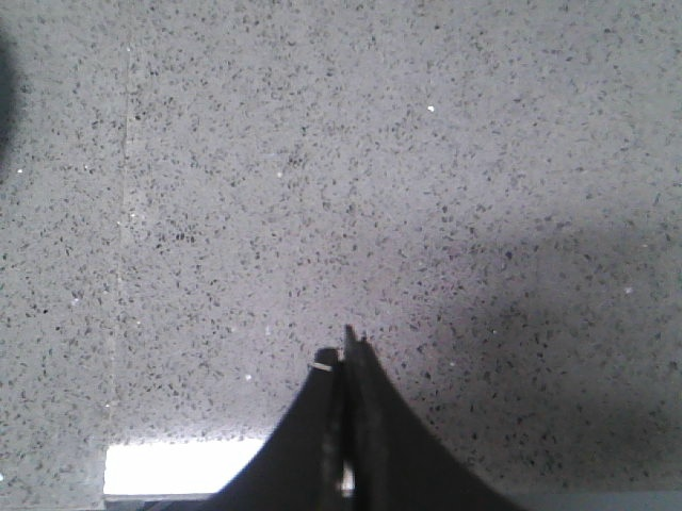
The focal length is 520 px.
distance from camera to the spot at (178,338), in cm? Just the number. 23.1
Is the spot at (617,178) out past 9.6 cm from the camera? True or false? True
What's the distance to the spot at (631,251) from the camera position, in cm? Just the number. 21.7
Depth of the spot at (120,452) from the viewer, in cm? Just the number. 22.2
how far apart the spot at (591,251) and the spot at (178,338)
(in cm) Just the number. 18.0
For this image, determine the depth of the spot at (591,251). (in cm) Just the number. 21.9
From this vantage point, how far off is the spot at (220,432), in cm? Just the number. 21.9
